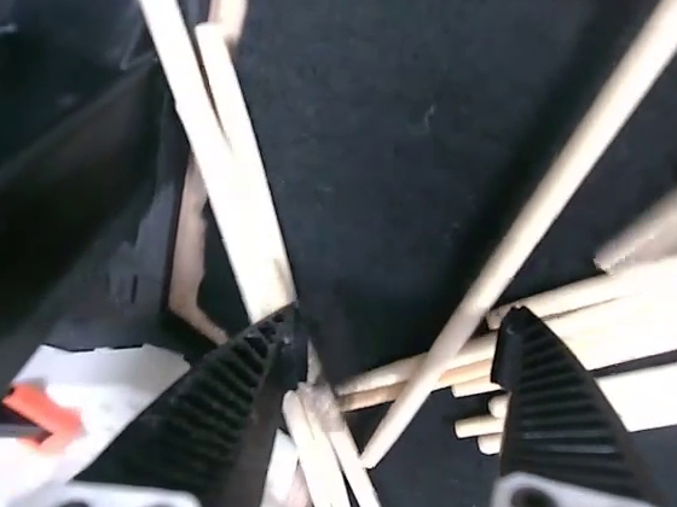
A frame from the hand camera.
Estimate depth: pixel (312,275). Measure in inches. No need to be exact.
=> Approximately 5 inches.
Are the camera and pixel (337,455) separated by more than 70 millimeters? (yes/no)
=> Yes.
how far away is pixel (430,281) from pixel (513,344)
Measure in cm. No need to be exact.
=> Approximately 2 centimeters.
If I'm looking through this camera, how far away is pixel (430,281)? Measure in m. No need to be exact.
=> Approximately 0.12 meters.
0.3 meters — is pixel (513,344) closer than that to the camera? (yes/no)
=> Yes.
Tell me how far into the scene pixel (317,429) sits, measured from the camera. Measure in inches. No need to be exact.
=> Approximately 6 inches.
